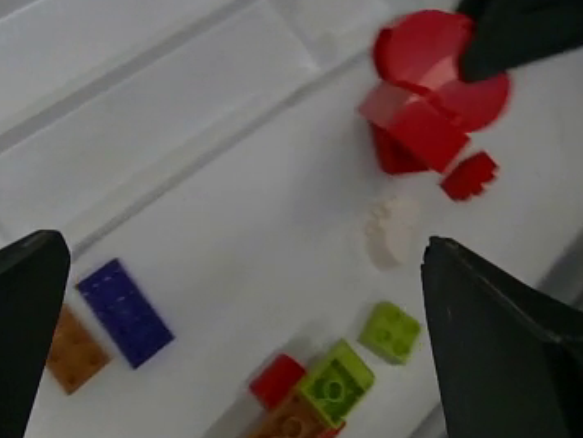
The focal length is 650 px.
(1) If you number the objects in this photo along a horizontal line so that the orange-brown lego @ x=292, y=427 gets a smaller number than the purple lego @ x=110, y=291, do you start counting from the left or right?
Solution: Right
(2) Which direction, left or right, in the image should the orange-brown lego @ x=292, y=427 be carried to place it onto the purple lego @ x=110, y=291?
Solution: Left
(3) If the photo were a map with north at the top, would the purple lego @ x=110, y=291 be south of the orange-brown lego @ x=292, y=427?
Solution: No
